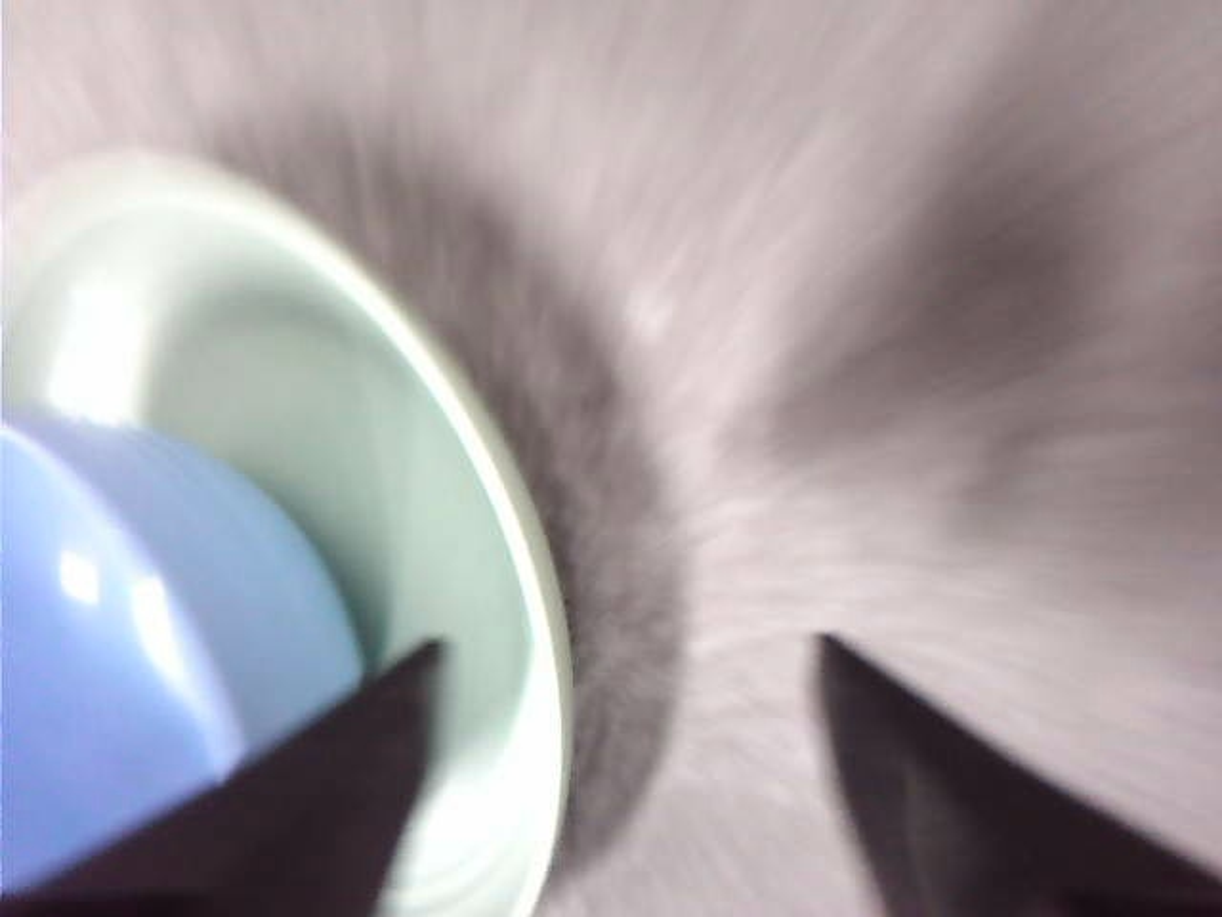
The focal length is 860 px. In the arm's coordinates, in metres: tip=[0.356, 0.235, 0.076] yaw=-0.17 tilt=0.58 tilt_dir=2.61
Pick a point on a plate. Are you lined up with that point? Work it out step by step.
Plate: at (180, 306)
Going straight down, the gripper lands at: (762, 576)
Error right in the picture ~ -0.152 m
Error up in the picture ~ 0.048 m
Picture right, in the arm's axes = (cos(yaw), sin(yaw)) = (cos(-0.17), sin(-0.17)) = (0.986, -0.169)
Picture up, in the arm's axes = (-sin(yaw), cos(yaw)) = (0.169, 0.986)
Move = error right * picture right + error up * picture up = -0.152 * (0.986, -0.169) + 0.048 * (0.169, 0.986) = (-0.142, 0.073) m
Goal = tip + move = (0.356, 0.235) + (-0.142, 0.073) = (0.214, 0.308) m
Distance to move = sqrt((-0.142)**2 + 0.073**2) = 0.160 m
Lined up (within 0.02 m)? 0.160 >= 0.02, so no
